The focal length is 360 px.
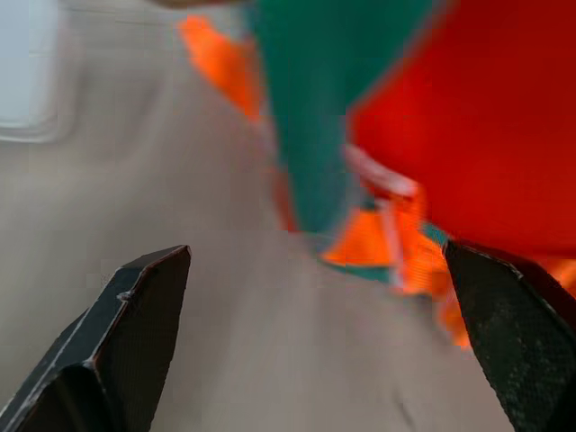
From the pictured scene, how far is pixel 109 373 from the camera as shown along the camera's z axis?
0.196 feet

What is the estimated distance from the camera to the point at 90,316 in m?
0.06

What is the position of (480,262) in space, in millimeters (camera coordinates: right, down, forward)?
(47, 11, 84)

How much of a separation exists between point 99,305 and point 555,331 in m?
0.08

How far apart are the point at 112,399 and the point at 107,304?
16 millimetres

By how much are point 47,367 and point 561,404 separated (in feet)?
0.28

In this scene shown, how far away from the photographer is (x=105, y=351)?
5.9 centimetres

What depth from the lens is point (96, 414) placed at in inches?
2.38

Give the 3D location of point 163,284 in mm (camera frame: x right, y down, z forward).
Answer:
(-28, 16, 81)

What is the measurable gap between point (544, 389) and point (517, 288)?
18 millimetres

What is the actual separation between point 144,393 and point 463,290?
8.0 centimetres

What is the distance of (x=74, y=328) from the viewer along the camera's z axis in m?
0.06

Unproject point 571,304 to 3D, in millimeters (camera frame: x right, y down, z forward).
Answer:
(52, 16, 64)

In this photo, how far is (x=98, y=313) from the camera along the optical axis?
6.4 centimetres

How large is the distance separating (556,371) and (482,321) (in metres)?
0.02

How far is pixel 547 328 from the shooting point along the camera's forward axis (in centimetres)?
6.3

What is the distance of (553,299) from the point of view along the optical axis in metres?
0.07

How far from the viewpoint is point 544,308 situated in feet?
0.21
